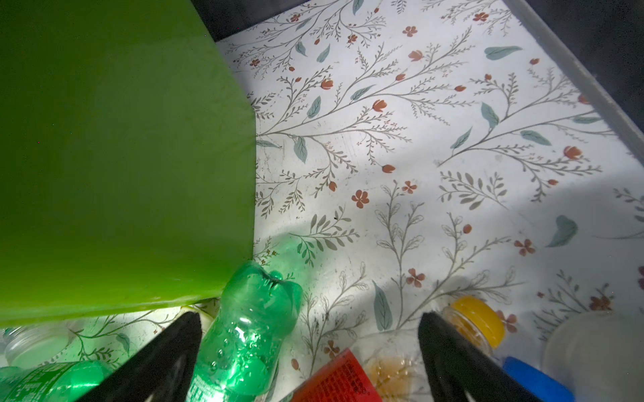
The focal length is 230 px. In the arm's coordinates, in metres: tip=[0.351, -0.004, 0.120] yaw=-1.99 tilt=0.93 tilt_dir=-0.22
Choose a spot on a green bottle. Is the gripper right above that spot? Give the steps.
Green bottle: pixel (250, 330)
Going straight down, the gripper lands at: (341, 316)
Offset right in the picture ≈ -0.054 m
Offset up in the picture ≈ -0.007 m
Picture right, in the arm's axes = (cos(yaw), sin(yaw)) = (cos(-1.99), sin(-1.99)) = (-0.407, -0.913)
Picture up, in the arm's axes = (-sin(yaw), cos(yaw)) = (0.913, -0.407)
Move = offset right × picture right + offset up × picture up = -0.054 × (-0.407, -0.913) + (-0.007) × (0.913, -0.407) = (0.016, 0.052) m
New position = tip + move = (0.351, -0.004) + (0.016, 0.052) = (0.367, 0.048) m
Distance to move = √(0.016² + 0.052²) = 0.054 m
Lined up (within 0.02 m)? 0.054 ≥ 0.02, so no
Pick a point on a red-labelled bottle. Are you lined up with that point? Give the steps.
Red-labelled bottle: pixel (337, 379)
Going straight down, the gripper lands at: (341, 316)
Offset right in the picture ≈ 0.005 m
Offset up in the picture ≈ -0.026 m
Picture right, in the arm's axes = (cos(yaw), sin(yaw)) = (cos(-1.99), sin(-1.99)) = (-0.407, -0.913)
Picture up, in the arm's axes = (-sin(yaw), cos(yaw)) = (0.913, -0.407)
Move = offset right × picture right + offset up × picture up = 0.005 × (-0.407, -0.913) + (-0.026) × (0.913, -0.407) = (-0.026, 0.006) m
New position = tip + move = (0.351, -0.004) + (-0.026, 0.006) = (0.325, 0.002) m
Distance to move = √((-0.026)² + 0.006²) = 0.027 m
Lined up (within 0.02 m)? 0.027 ≥ 0.02, so no
